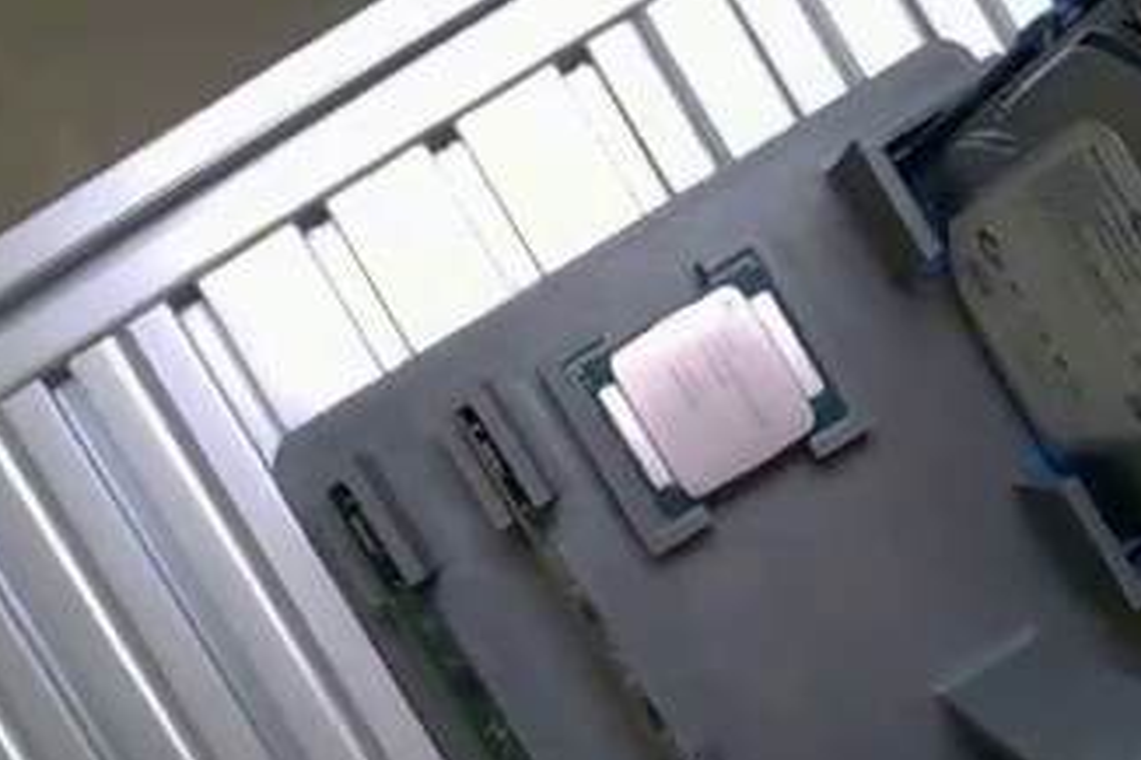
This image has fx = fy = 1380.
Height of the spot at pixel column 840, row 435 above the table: 2.5 centimeters
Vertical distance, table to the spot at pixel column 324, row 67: 0.0 centimeters
